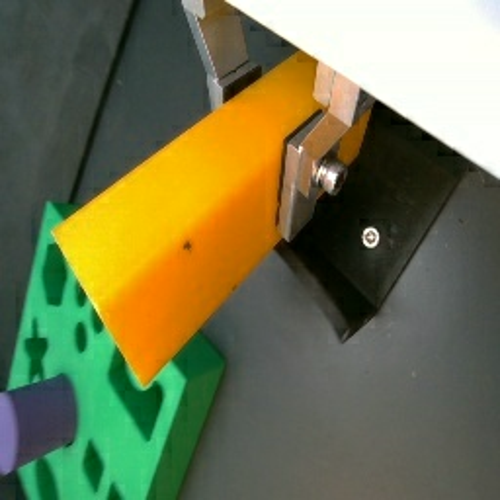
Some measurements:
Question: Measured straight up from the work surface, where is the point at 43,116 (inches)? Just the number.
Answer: 1.7

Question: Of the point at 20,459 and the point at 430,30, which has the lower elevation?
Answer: point at 20,459

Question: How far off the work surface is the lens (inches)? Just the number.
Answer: 8.2

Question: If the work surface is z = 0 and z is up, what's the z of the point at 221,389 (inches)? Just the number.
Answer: 0.0

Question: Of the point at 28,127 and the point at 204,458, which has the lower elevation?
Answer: point at 204,458

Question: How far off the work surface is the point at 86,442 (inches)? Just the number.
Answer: 2.0

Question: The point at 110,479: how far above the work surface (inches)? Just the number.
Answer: 2.0

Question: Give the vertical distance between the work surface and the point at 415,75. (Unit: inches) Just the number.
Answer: 5.5

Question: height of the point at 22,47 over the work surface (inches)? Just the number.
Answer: 2.7

